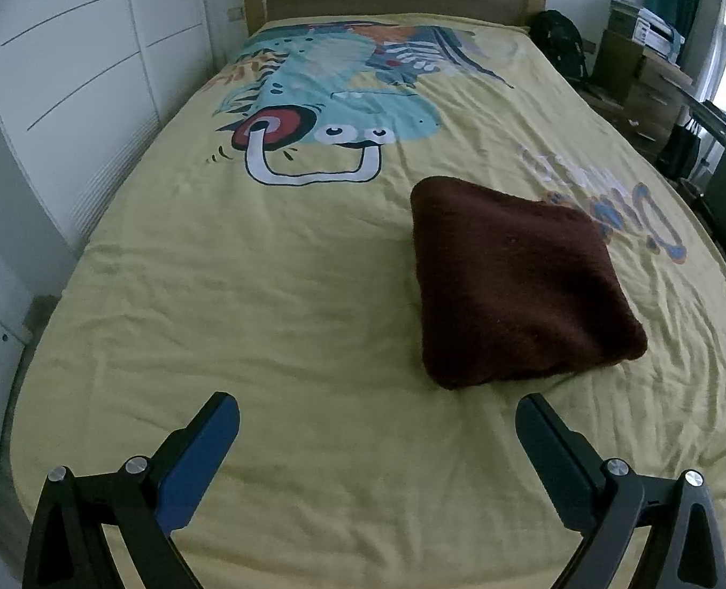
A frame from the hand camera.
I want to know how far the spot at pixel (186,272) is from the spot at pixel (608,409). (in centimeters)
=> 55.9 cm.
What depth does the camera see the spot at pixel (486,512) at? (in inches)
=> 9.6 in.
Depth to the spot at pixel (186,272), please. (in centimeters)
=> 40.4 cm.
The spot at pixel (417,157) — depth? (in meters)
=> 0.532 m.
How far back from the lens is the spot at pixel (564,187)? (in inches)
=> 19.5 in.
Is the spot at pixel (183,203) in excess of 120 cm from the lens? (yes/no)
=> No.
